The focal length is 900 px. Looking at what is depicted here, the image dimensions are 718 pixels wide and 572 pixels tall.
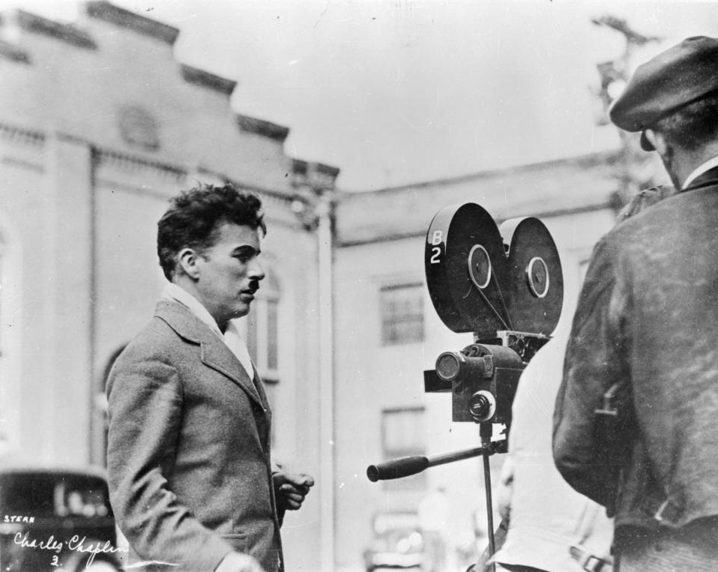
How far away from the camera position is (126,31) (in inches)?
121

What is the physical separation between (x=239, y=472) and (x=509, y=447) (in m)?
0.82

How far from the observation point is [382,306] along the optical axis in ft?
9.54

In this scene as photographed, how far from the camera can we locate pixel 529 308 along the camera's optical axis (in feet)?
8.86

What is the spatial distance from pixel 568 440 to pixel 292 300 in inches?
39.8

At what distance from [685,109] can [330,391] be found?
1389 mm

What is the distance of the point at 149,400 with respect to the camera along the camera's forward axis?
2.29 meters

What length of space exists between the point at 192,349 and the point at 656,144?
1436 mm

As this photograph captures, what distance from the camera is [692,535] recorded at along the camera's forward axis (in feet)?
7.81

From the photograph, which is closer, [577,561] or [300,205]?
[577,561]

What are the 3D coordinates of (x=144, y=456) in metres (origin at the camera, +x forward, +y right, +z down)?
(2.23, -0.53, 0.42)

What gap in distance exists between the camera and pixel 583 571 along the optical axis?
2.49 m

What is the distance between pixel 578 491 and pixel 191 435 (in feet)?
3.55

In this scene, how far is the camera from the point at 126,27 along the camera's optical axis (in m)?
3.09

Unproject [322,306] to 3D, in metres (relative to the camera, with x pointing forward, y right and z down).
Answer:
(2.97, -0.12, 0.07)

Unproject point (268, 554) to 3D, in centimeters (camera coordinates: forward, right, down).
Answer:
(236, -24, 71)

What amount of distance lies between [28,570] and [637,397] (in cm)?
205

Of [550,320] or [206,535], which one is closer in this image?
[206,535]

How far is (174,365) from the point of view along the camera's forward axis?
7.72ft

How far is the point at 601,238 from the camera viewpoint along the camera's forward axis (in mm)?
2637
